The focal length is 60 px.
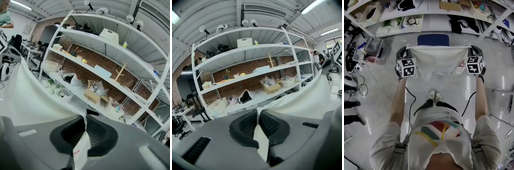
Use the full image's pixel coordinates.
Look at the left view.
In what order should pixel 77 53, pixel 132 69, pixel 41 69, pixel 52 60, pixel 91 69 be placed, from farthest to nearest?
pixel 52 60
pixel 77 53
pixel 41 69
pixel 132 69
pixel 91 69

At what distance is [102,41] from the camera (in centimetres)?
58.6

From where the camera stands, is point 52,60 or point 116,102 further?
point 52,60

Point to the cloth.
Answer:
(81, 151)

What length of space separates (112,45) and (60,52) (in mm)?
770

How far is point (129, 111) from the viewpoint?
3.775ft

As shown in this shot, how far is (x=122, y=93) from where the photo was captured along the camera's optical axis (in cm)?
116.4

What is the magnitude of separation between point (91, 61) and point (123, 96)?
115.1 centimetres

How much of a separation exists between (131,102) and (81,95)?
4.179 feet

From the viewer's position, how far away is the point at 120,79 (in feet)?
3.720

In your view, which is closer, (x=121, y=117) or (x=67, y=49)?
(x=121, y=117)

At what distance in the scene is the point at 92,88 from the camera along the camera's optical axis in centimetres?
85.5

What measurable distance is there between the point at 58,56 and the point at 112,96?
1.986 m

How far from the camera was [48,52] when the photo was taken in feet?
5.674

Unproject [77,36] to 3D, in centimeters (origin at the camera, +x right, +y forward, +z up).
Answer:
(-13.1, 80.6, 86.4)

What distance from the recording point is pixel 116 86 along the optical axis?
616 millimetres

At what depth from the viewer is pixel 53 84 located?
1.176m

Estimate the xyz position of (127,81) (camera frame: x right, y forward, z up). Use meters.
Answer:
(0.963, 1.086, 0.089)
